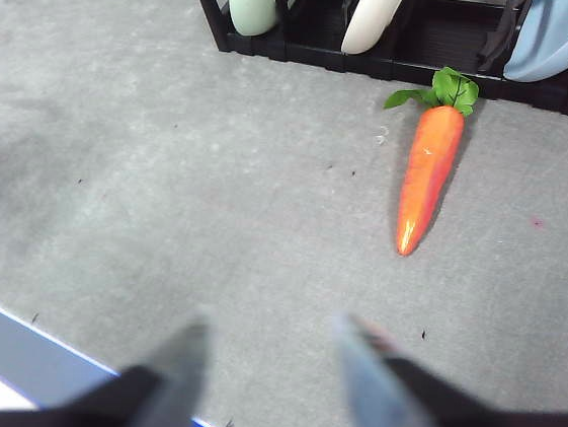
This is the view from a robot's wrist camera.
required vertical fingertip shift to the carrot, wrist frame ... up by 0.04 meters
the carrot axial distance ahead of gripper ... 0.32 meters
